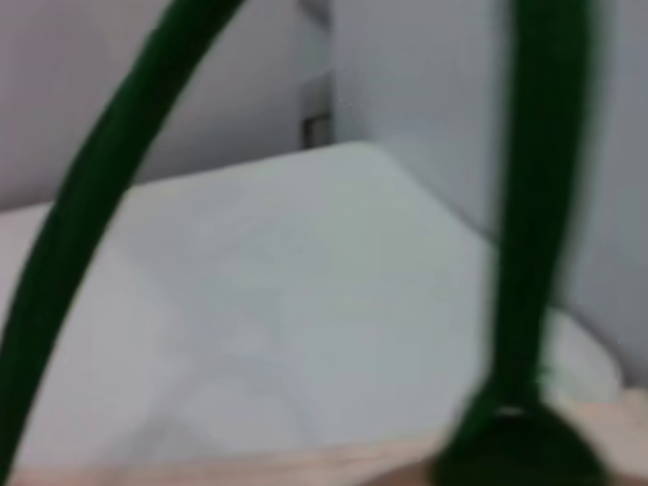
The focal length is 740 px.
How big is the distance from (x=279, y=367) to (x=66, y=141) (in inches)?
13.68

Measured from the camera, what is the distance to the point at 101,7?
65.9 cm

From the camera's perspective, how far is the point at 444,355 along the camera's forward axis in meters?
0.496

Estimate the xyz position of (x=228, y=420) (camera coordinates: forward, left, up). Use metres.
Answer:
(0.454, 0.058, -0.109)

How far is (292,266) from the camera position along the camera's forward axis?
593mm

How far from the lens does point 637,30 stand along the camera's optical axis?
447mm

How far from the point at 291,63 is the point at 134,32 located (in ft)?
0.557

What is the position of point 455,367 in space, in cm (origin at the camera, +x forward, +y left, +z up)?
(48.7, -8.6, -8.1)

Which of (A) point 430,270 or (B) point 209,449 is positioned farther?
(A) point 430,270

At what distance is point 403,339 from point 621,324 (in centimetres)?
14.6

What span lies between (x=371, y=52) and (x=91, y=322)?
1.205 feet

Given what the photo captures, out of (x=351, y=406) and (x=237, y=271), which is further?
(x=237, y=271)

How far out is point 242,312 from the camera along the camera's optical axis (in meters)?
0.544

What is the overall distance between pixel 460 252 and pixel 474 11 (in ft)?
0.603

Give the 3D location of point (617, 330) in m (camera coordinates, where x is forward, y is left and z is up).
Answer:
(0.511, -0.199, -0.060)

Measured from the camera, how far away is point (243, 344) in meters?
0.514

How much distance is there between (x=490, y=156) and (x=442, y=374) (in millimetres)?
187

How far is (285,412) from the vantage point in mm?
457

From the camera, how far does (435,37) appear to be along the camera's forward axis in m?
0.616

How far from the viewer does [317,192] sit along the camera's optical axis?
2.288 ft

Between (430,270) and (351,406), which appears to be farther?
(430,270)
